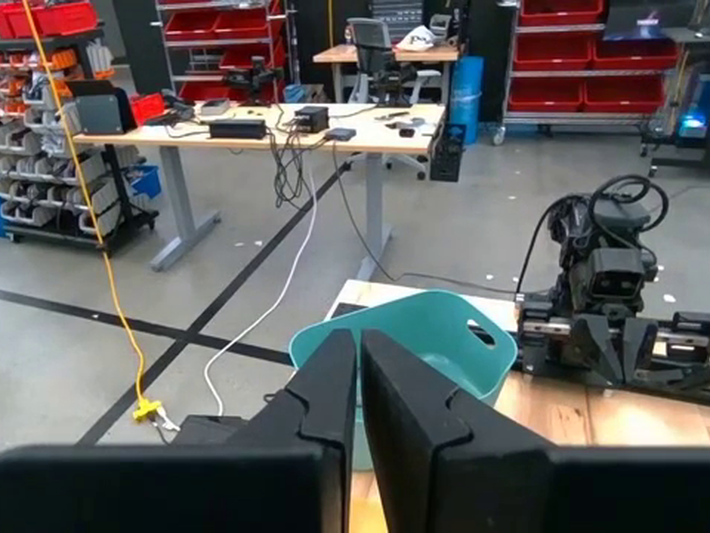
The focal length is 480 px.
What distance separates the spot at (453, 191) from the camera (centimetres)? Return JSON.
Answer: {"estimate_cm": 361.7}
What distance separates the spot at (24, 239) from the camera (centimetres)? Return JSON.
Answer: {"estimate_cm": 304.9}
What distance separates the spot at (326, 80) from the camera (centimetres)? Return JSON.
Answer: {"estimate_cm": 509.9}
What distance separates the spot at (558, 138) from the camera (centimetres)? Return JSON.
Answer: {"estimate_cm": 456.3}
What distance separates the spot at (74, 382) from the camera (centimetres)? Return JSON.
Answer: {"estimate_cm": 193.4}
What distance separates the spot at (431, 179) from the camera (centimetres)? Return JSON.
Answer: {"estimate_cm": 379.3}
